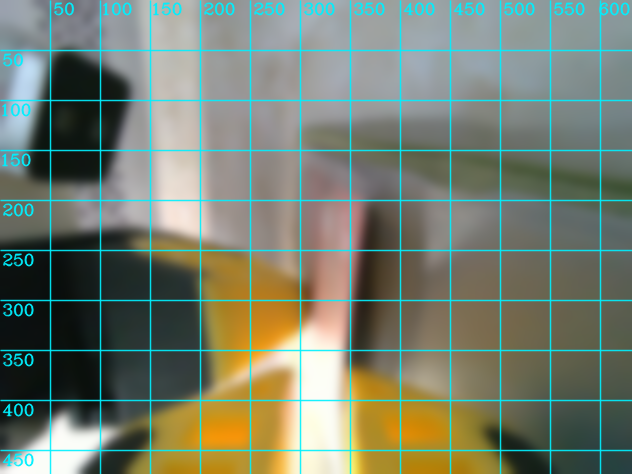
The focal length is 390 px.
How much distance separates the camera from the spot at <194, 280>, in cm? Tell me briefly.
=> About 11.5 cm from the camera.
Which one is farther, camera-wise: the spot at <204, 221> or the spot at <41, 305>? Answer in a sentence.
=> That's the spot at <204, 221>.
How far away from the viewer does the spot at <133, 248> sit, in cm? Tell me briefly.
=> 12.6 cm or so.
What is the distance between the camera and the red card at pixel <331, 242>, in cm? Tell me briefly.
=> Looks like 11.5 cm.
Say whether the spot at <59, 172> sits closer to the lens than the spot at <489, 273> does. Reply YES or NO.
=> NO.
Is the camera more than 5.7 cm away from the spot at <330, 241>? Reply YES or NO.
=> YES.
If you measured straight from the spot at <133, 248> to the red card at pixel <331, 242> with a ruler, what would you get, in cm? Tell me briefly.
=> Straight line: 6.5 cm.
